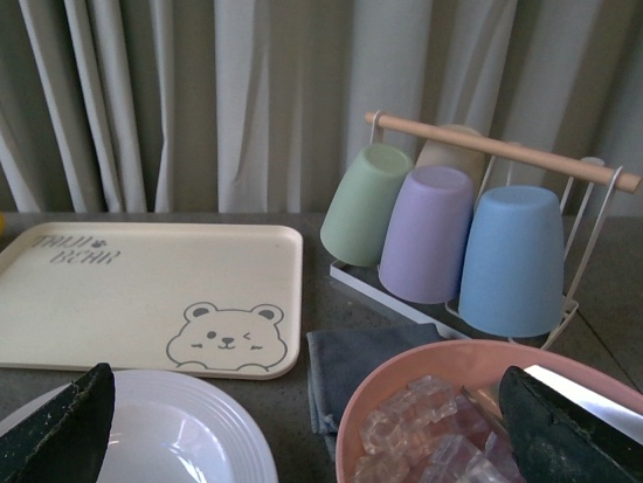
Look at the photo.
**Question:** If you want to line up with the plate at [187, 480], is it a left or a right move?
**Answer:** left

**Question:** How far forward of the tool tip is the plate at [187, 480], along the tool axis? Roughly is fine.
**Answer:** ~13cm

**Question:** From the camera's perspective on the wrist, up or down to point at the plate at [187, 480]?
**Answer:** down

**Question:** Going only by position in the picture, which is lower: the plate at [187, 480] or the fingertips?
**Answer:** the plate at [187, 480]

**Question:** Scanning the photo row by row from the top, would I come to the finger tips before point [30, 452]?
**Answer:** yes

